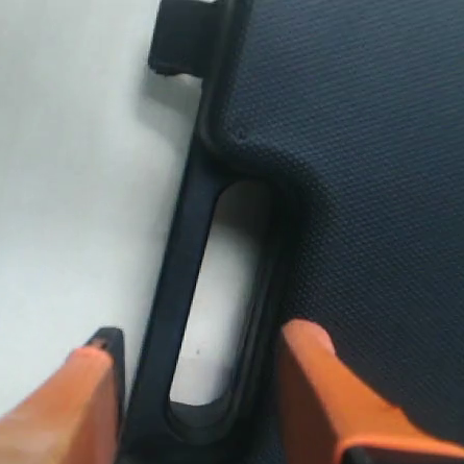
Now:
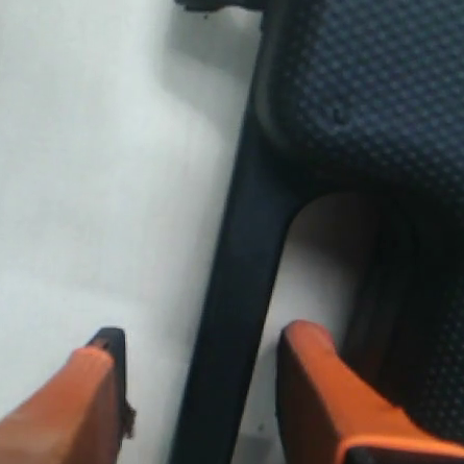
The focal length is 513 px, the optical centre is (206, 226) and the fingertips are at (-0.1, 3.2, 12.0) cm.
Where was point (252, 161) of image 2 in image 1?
[196, 162]
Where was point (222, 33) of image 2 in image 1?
[177, 88]
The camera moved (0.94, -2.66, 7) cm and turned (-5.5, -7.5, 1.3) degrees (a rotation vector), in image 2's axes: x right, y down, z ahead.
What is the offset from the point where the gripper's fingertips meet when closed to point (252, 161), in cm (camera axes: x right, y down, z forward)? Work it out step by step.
In image 1: (196, 162)
Lens distortion: small
Without the rotation = (196, 162) rotated by (5.5, 7.5, -1.3) degrees = (262, 110)
Disparity in y = 110 - 161 = -51 px
Pixels from centre = 110 - 226 = -116 px
Depth = (focal length * move down - pixels from centre * move ahead) / disparity = (513 * (-2.66) - (-116) * 7) / (-51) = (-1364.58 - (-812)) / (-51) = -552.58 / (-51) = 10.8 cm
Right of the camera = (x - centre x) * depth / focal length = (252 - 206) * 10.8 / 513 = 1.0 cm
Down from the camera = (y - centre y) * depth / focal length = (161 - 226) * 10.8 / 513 = -1.4 cm
From the fingertips = (right, down, depth) - fingertips = (1.0, -1.4, 10.8) - (-0.1, 3.2, 12.0) = (1.1, -4.6, -1.2) cm
Between the fingers? no
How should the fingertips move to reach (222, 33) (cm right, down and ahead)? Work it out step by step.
In image 1: (177, 88)
Lens distortion: small
Without the rotation = (177, 88) rotated by (5.5, 7.5, -1.3) degrees = (241, 33)
Disparity in x = 241 - 222 = 19 px
Pixels from centre = 241 - 206 = 35 px
Depth = (focal length * move right - pixels from centre * move ahead) / disparity = (513 * 0.94 - 35 * 7) / 19 = (482.22 - 245) / 19 = 237.22 / 19 = 12.5 cm
Right of the camera = (x - centre x) * depth / focal length = (222 - 206) * 12.5 / 513 = 0.4 cm
Down from the camera = (y - centre y) * depth / focal length = (33 - 226) * 12.5 / 513 = -4.7 cm
From the fingertips = (right, down, depth) - fingertips = (0.4, -4.7, 12.5) - (-0.1, 3.2, 12.0) = (0.5, -7.9, 0.5) cm
Between the fingers? no
